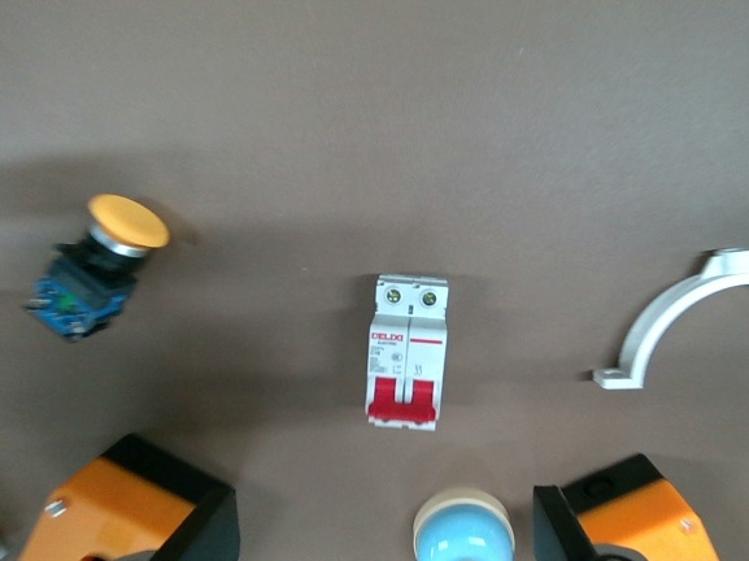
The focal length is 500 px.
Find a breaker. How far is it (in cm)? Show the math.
Pixel: (409, 352)
Edges: (400, 427), (413, 277)
Size in pixels = √((413 - 400)² + (427 - 277)²) = 151 px
Real size ≈ 7.5 cm
Distance = focal length · real size / size in pixels = 500 · 7.5 / 151 = 24.8 cm
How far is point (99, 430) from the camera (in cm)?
32.0
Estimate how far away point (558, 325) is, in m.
0.297
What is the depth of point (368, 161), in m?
0.279
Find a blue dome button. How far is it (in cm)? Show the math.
Pixel: (464, 543)
Edges: (413, 545), (514, 545)
Size in pixels = 514 - 413 = 101 px
Real size ≈ 6.1 cm
Distance = focal length · real size / size in pixels = 500 · 6.1 / 101 = 30.2 cm
